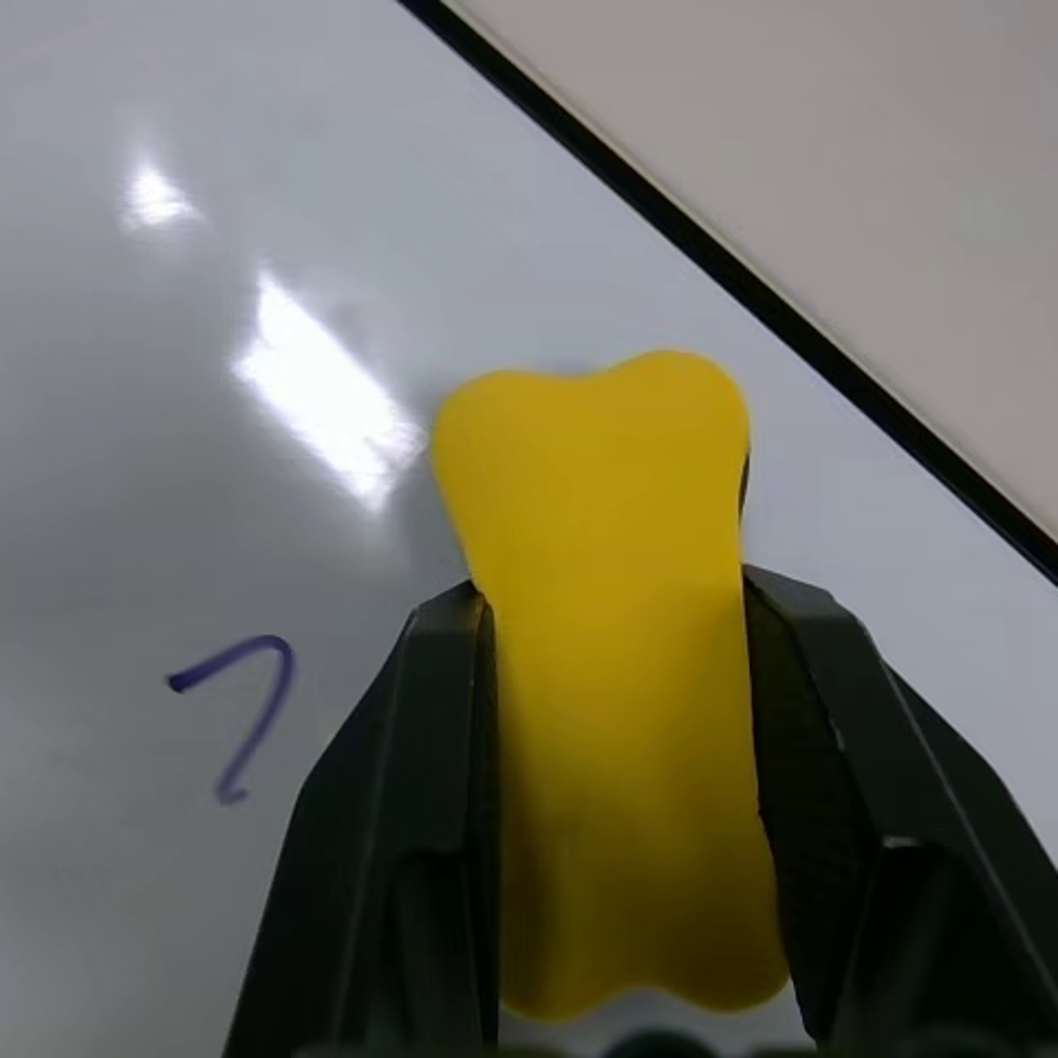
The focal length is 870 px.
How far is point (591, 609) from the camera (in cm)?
8.9
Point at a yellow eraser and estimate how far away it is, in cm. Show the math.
Pixel: (589, 490)
Edges: (586, 378), (628, 985)
Span in pixels = √((628 − 586)² + (985 − 378)²) = 608 px
Real span ≈ 6.3 cm
Depth = focal length × real span ÷ span in pixels = 870 × 6.3 ÷ 608 = 9.0 cm
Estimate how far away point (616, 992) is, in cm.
8.2
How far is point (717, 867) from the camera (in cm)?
8.2
